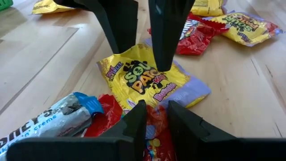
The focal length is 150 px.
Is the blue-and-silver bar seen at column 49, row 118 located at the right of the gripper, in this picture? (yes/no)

No

